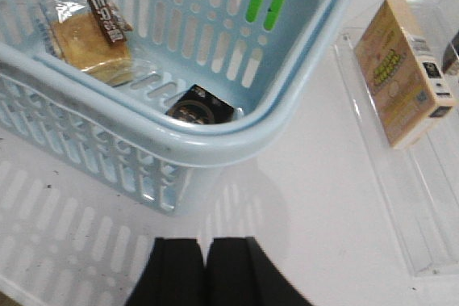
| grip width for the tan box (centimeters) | 8 |
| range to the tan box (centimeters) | 41 |
